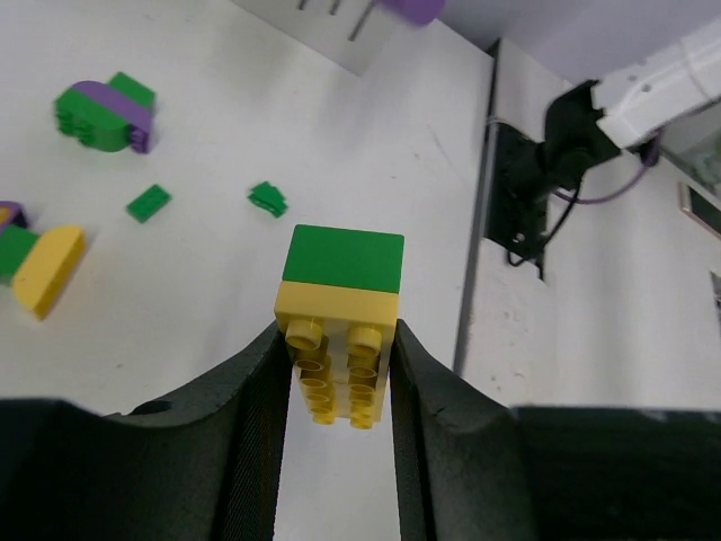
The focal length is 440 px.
- which is narrower irl: the green plastic block seen at [344, 258] or the yellow lego brick seen at [46, 269]?
= green plastic block
- Given the location of the green plastic block seen at [344, 258], what camera-frame translation (left/right, up/down, forward/back) would bring the yellow lego brick seen at [46, 269] to it? [inches]
= right 8, then up 0, then back 6
